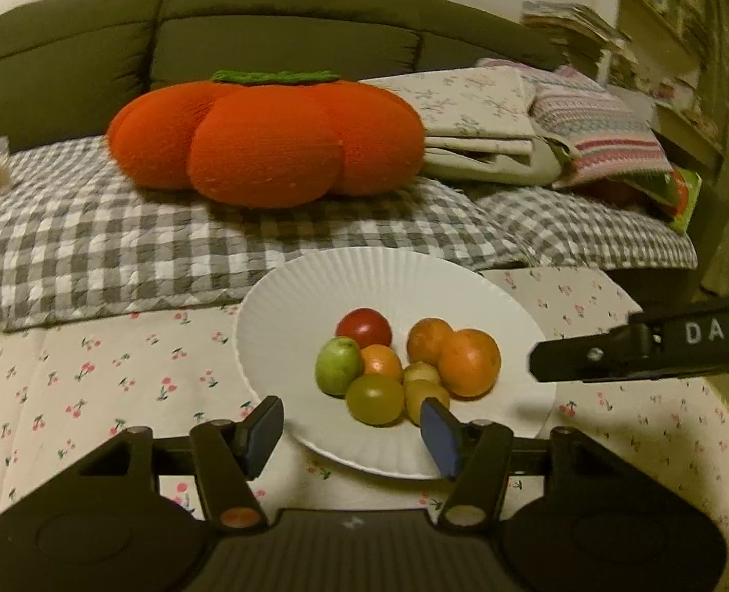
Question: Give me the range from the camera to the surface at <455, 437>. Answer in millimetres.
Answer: 103 millimetres

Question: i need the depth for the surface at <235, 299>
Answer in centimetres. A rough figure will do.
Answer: 29 centimetres

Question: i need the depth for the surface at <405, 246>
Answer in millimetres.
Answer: 358 millimetres

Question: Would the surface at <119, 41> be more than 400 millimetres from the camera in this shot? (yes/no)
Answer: Yes

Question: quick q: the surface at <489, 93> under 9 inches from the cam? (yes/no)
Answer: No

